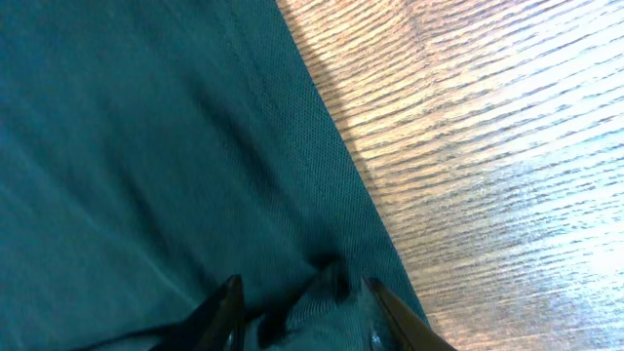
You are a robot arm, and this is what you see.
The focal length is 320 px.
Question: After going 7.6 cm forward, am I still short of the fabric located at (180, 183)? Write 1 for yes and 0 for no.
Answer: 0

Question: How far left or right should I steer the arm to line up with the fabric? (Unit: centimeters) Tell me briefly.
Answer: From here, 5.1 cm left.

